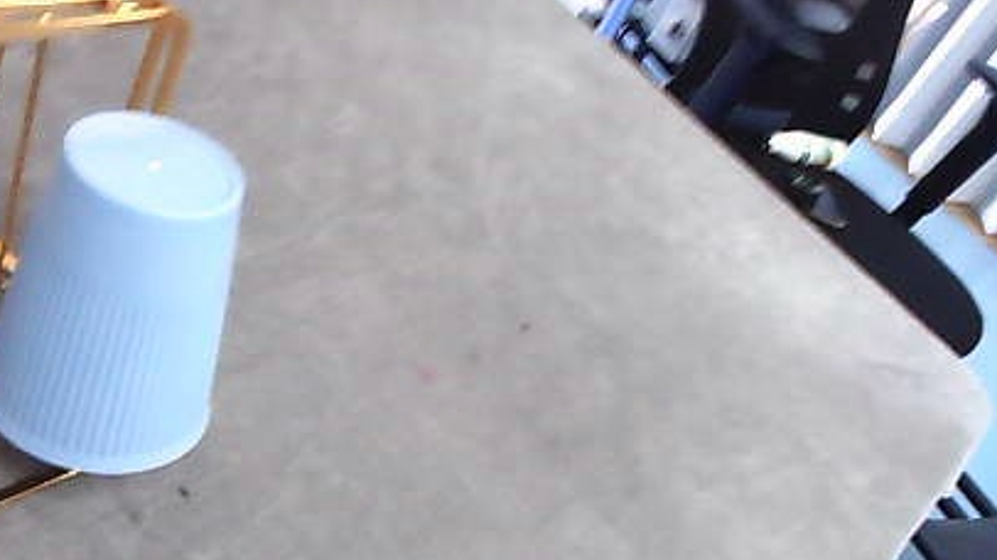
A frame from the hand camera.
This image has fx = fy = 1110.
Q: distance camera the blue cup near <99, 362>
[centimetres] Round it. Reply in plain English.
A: The camera sees the blue cup near <99, 362> at a depth of 37 centimetres.
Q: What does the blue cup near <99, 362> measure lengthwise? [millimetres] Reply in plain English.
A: The longest side of the blue cup near <99, 362> is approximately 126 millimetres.
